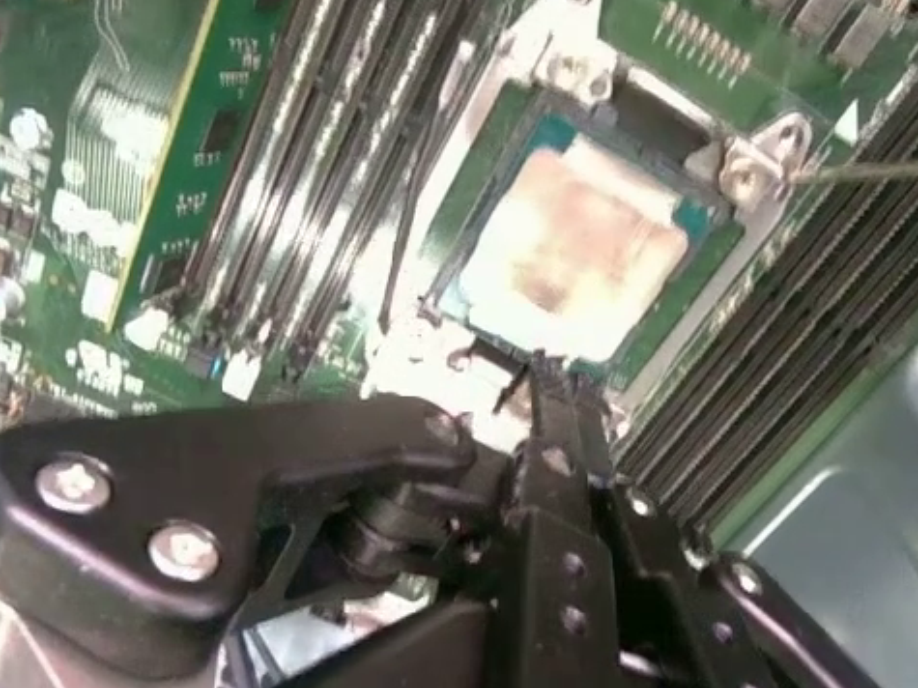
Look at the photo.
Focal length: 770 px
A grasp on the cpu at (x=588, y=248) requires a jaw opening of about 1.7 inches.
Seen from the camera, the cpu at (x=588, y=248) lies at a depth of 7.0 inches.
